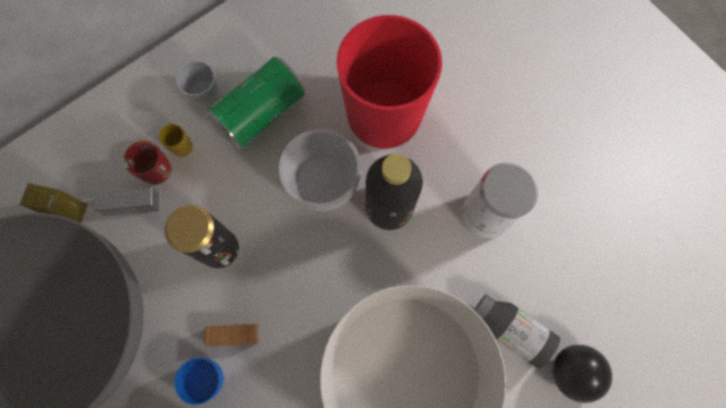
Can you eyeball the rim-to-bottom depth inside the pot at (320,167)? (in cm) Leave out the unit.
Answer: 6.0
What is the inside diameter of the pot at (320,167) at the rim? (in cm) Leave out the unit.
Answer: 9.3
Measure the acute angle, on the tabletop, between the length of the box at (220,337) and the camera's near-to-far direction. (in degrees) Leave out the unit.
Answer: 87
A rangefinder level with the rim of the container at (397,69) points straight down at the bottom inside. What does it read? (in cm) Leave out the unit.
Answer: 14.2
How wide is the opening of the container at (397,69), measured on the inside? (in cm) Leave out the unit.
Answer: 11.3
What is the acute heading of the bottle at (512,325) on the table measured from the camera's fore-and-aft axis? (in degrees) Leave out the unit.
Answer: 54
